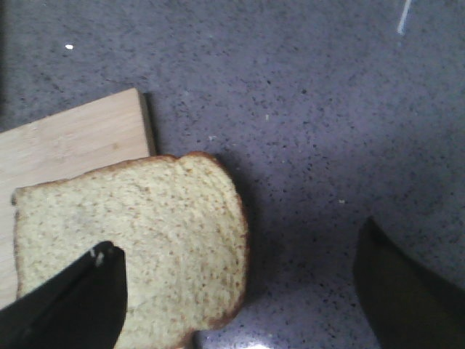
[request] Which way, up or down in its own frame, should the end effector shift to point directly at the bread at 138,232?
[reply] down
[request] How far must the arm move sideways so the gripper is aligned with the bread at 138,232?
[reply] 5.9 centimeters left
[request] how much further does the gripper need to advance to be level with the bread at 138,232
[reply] 9.0 centimeters
